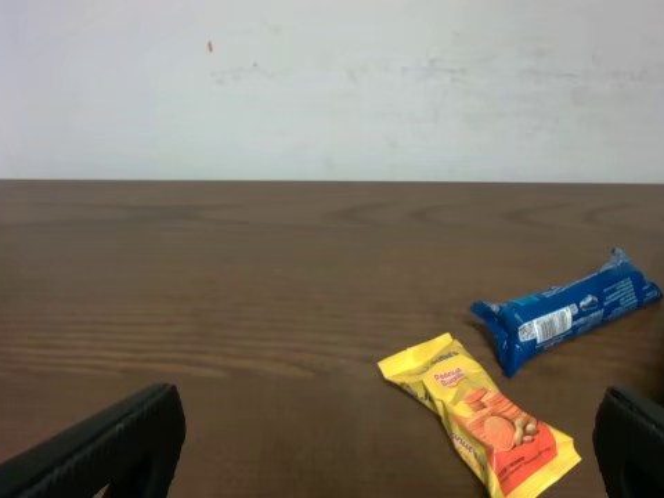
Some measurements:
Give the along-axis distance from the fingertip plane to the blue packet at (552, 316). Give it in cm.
19.4 cm

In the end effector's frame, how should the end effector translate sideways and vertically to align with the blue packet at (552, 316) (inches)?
4.7 in right / 4.3 in down

